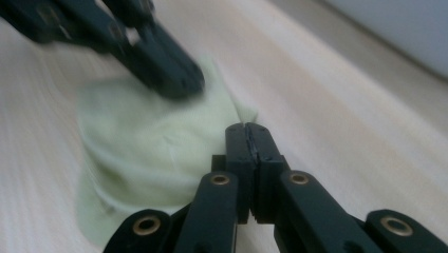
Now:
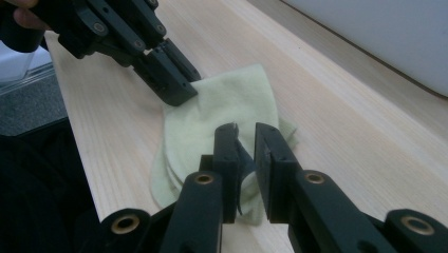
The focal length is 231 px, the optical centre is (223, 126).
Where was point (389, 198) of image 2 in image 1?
hidden
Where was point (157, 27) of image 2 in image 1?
moved
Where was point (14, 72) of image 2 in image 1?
out of view
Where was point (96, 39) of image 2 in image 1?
moved
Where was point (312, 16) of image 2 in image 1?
out of view
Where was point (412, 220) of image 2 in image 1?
on the gripper
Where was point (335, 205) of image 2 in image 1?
on the gripper
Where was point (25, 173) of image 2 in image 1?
out of view
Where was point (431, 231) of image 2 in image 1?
on the gripper
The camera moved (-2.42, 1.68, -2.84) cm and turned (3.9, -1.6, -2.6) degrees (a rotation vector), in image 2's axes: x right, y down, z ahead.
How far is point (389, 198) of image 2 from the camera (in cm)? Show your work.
Same point in image 1: hidden, so can't triangulate
Depth ≈ 13.9 cm
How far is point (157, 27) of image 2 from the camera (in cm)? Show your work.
Same point in image 1: it moved, so can't triangulate
Depth ≈ 15.9 cm
